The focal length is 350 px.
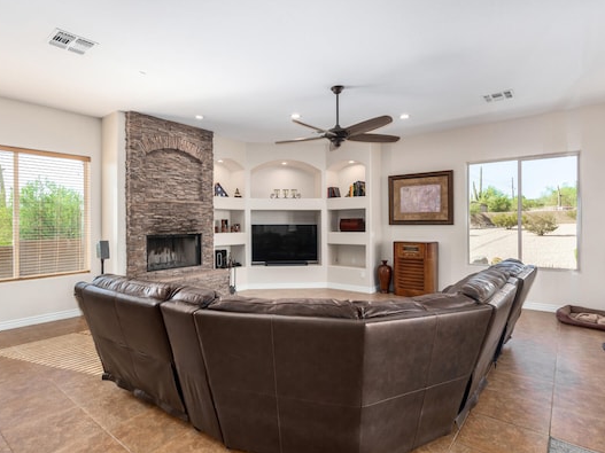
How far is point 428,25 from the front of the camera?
285 centimetres

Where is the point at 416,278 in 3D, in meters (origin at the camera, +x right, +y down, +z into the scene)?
(1.93, 0.88, 6.25)

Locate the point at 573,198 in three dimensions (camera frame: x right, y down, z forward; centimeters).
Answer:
(380, -39, 529)

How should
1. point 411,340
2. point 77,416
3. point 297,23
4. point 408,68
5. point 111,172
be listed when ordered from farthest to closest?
point 111,172 > point 408,68 > point 297,23 > point 77,416 > point 411,340

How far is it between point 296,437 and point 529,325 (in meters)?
4.04

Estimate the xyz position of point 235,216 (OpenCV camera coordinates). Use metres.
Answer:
(-1.37, -0.21, 7.11)

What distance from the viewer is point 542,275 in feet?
18.0

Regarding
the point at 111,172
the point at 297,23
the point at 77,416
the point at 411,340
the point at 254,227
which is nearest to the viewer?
the point at 411,340

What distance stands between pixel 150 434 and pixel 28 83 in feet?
12.8

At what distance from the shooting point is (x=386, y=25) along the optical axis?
2.83 meters

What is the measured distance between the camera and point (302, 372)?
174cm

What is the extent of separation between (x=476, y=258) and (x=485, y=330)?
14.3 feet

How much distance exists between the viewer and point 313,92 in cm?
425

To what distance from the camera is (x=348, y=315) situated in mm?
1717

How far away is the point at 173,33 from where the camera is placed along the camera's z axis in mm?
2842

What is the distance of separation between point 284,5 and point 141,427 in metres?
3.03

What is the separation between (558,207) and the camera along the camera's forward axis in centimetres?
539

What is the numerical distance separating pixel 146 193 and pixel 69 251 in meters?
1.35

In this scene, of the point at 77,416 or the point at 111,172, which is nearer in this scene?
the point at 77,416

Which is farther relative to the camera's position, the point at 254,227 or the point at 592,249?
the point at 254,227

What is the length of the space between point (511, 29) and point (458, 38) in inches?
14.9

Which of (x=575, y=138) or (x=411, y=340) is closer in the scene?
(x=411, y=340)

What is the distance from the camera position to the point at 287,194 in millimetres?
7386
